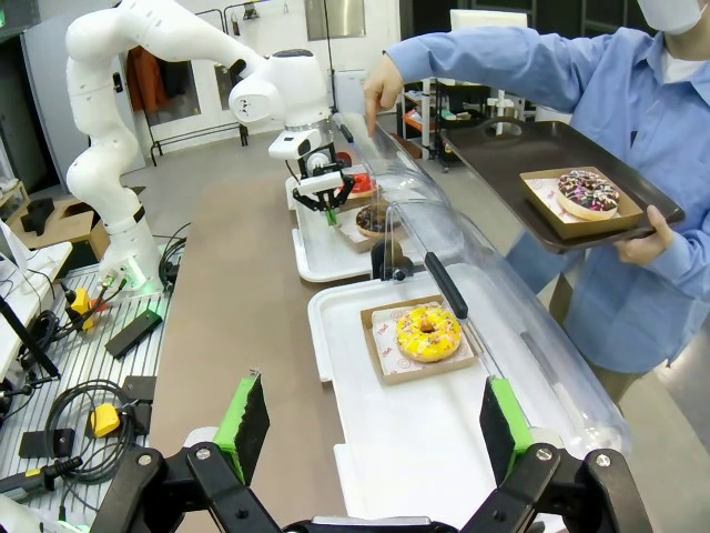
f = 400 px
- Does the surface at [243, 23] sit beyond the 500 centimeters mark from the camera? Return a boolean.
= false
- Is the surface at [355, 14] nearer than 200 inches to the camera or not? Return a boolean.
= true
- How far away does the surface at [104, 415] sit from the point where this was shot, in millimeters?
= 622
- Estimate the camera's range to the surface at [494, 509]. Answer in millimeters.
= 79
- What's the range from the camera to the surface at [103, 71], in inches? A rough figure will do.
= 25
